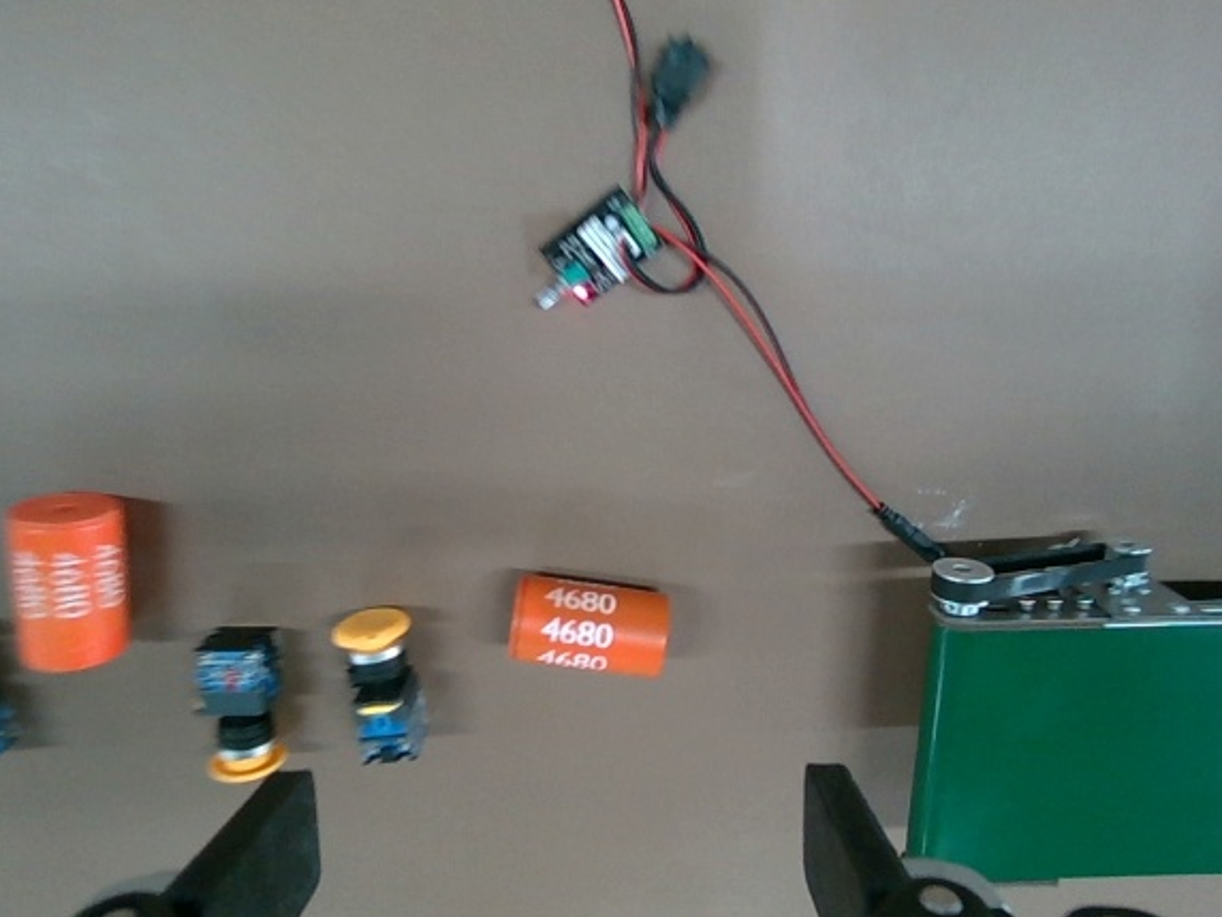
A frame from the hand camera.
**Question:** Along the viewing direction, how far away is the orange cylinder @ column 67, row 537? Roughly is fine. Say it as you would aloud.
**Answer:** Forty centimetres

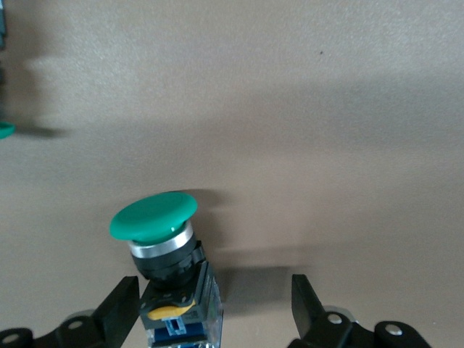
**Question:** Along the viewing direction, how far away is the green-capped button @ column 154, row 219? Roughly is fine. Say it as you would aloud.
**Answer:** Twelve centimetres

